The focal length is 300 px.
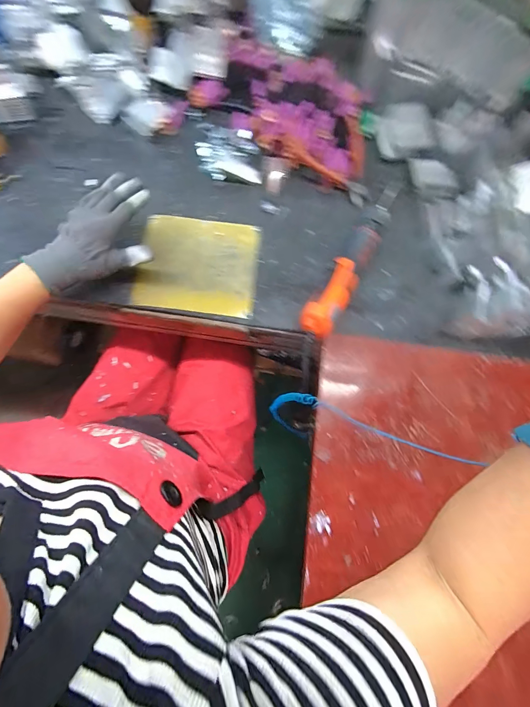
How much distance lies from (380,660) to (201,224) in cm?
52.4

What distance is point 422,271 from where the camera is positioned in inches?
19.40

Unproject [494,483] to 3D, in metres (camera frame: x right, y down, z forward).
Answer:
(0.175, 0.101, 0.236)

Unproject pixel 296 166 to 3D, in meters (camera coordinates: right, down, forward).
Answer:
(0.050, -0.305, 0.520)

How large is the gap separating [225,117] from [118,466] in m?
0.598

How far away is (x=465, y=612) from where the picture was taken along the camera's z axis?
0.207m

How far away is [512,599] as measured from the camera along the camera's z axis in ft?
0.659

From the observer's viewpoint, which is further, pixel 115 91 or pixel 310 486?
pixel 115 91

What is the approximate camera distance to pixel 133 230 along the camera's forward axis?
0.479 m

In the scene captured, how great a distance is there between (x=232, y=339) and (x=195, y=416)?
0.484ft

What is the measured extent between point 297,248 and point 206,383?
269mm

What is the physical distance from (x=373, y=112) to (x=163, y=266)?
0.465 metres

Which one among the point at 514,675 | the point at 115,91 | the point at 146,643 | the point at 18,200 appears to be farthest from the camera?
the point at 115,91

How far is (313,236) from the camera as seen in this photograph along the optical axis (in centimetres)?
49.5

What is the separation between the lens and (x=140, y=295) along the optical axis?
17.26 inches

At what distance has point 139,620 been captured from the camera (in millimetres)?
150

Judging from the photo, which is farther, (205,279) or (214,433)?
(214,433)

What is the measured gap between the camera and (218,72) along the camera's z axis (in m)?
0.548

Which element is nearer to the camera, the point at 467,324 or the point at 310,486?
the point at 310,486

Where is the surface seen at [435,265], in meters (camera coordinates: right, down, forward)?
(0.265, -0.135, 0.495)

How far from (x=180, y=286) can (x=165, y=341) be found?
6.05 inches

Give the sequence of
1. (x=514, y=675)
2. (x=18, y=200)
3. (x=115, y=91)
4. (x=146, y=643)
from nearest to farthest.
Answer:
1. (x=146, y=643)
2. (x=514, y=675)
3. (x=18, y=200)
4. (x=115, y=91)

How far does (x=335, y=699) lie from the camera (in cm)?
14.1
